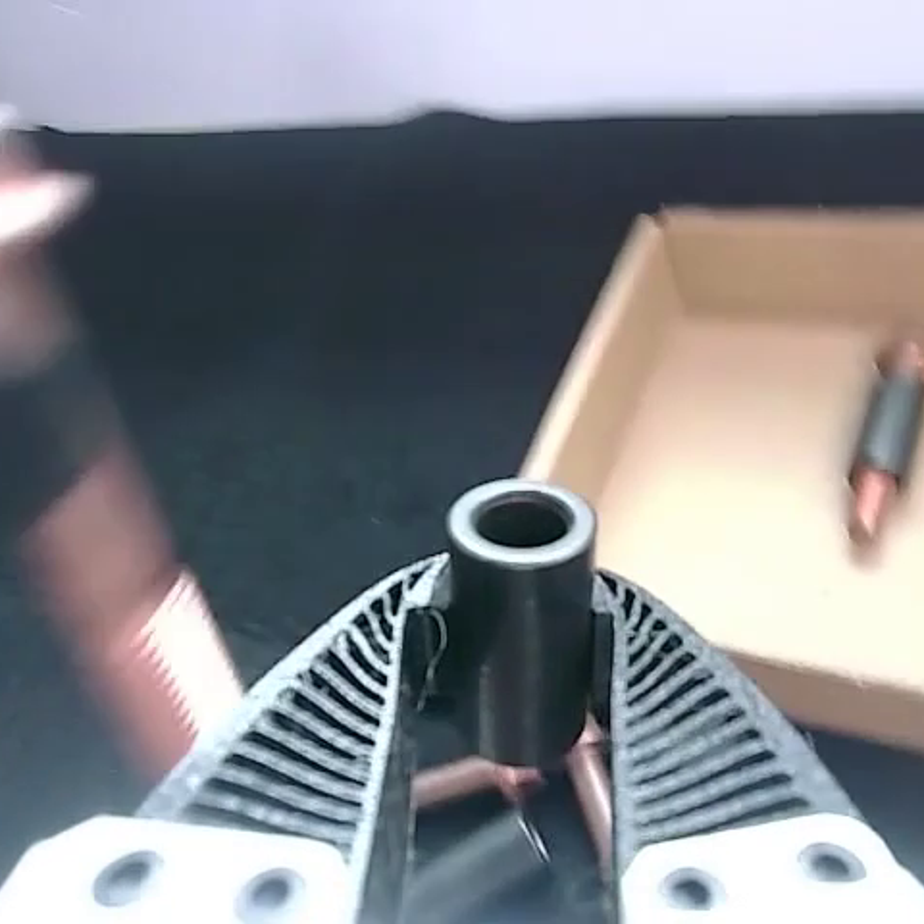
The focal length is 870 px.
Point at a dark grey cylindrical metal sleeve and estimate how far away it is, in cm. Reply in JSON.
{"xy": [513, 624], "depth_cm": 10.9}
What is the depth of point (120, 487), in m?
0.345
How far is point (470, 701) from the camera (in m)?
0.119
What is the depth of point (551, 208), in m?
0.385
